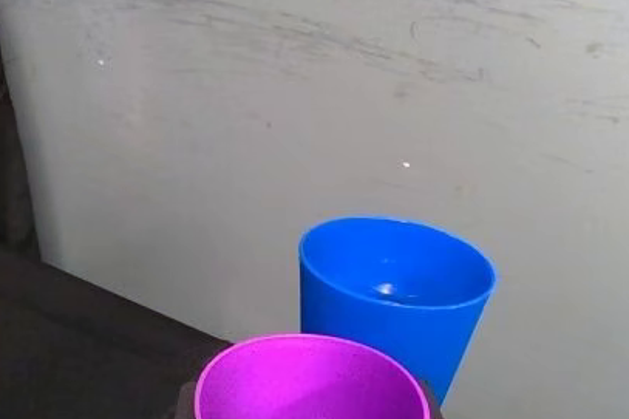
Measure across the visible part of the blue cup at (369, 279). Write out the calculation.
Actual size: about 6.1 cm
Edges: (300, 245), (471, 331)
Size in the image = sqrt((471 - 300)^2 + (331 - 245)^2) = 191 px
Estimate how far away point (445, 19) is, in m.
0.525
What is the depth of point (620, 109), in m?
0.480
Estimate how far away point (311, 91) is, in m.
0.626
